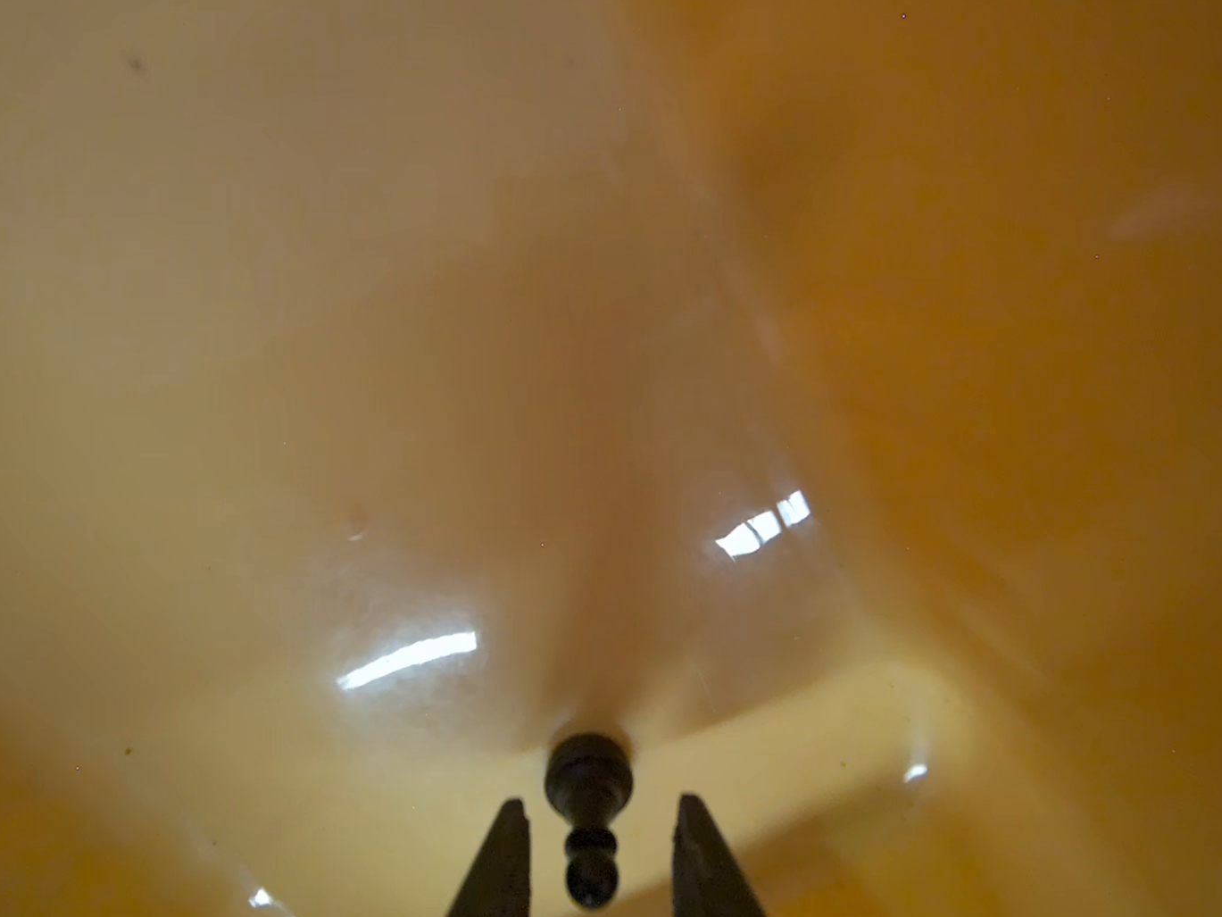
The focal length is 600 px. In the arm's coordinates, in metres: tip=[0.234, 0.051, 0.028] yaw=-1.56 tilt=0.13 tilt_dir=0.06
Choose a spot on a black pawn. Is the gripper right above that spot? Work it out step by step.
Black pawn: at (586, 783)
Going straight down, the gripper lands at: (587, 831)
Offset right in the image ~ -0.001 m
Offset up in the image ~ 0.000 m
Image right, in the arm's axes = (cos(yaw), sin(yaw)) = (cos(-1.56), sin(-1.56)) = (0.011, -1.000)
Image up, in the arm's axes = (-sin(yaw), cos(yaw)) = (1.000, 0.011)
Move = offset right * image right + offset up * image up = -0.001 * (0.011, -1.000) + 0.000 * (1.000, 0.011) = (0.000, 0.001) m
Target = tip + move = (0.234, 0.051) + (0.000, 0.001) = (0.234, 0.052) m
Distance to move = sqrt(0.000**2 + 0.001**2) = 0.001 m
Lined up (within 0.02 m)? 0.001 < 0.02, so yes
